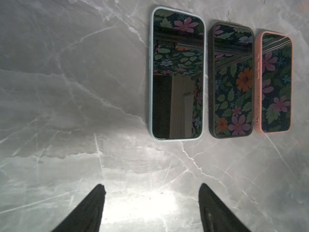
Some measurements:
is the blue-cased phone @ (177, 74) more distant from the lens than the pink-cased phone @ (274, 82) no
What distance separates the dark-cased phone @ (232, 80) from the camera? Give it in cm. It's 18.7 cm away.
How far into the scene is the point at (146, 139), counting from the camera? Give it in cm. I'd estimate 16.1 cm.
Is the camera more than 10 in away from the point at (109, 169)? no
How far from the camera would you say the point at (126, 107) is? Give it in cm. It's 15.3 cm away.
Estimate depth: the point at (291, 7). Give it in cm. Estimated at 23.8 cm.
